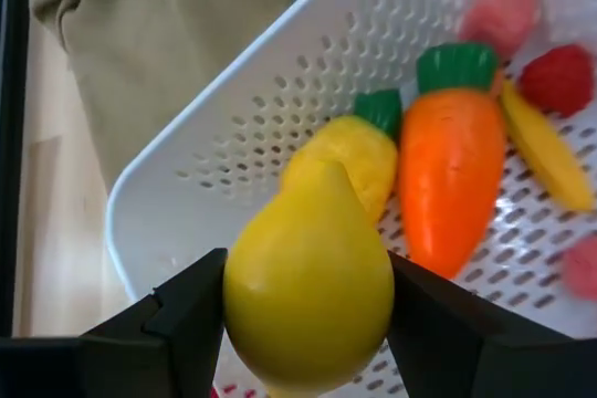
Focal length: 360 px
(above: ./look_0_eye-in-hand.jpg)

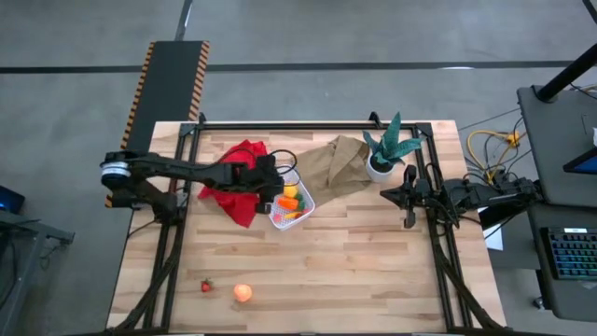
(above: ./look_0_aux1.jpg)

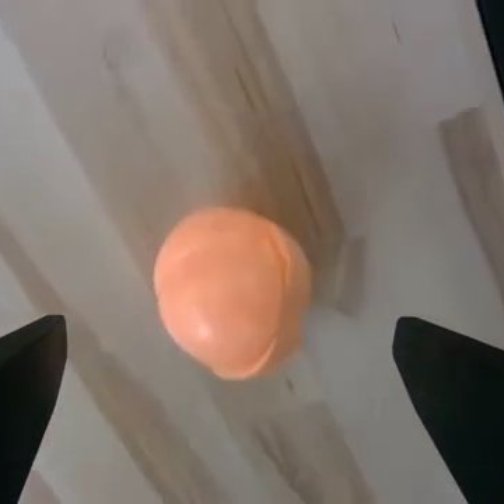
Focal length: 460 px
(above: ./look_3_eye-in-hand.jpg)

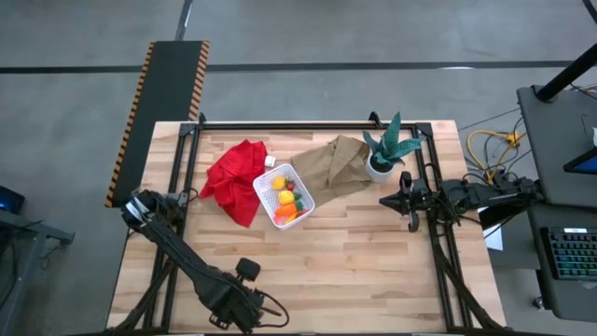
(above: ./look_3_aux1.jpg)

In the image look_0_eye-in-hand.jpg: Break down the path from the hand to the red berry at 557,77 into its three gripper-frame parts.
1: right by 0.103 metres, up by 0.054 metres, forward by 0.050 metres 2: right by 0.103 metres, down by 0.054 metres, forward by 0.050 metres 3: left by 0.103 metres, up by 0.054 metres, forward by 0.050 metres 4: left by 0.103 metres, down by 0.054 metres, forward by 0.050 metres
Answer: 1
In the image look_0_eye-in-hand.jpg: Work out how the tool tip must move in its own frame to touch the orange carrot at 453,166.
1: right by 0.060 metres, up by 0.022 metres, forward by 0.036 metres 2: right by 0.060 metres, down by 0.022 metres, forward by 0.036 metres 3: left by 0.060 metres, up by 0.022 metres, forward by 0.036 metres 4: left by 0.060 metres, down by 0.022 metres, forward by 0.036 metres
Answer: 1
